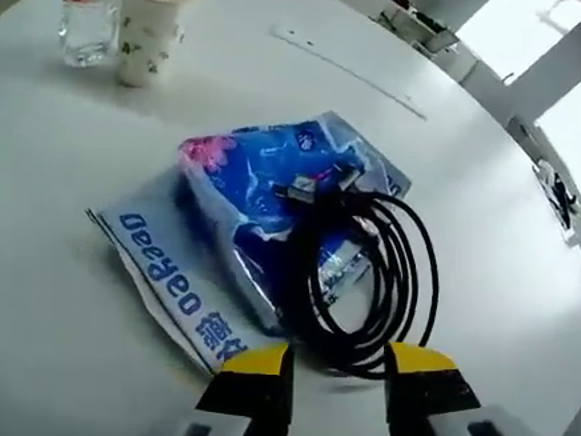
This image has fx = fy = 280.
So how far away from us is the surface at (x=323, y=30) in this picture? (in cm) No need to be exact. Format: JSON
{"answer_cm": 44}
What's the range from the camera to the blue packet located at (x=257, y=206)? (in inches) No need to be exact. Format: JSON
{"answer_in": 6}
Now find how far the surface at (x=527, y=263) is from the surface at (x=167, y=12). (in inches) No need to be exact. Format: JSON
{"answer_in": 23}
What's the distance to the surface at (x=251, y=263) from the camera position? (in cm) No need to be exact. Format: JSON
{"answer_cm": 12}
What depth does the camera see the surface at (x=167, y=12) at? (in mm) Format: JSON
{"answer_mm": 134}
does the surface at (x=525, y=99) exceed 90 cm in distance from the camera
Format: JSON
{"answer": true}
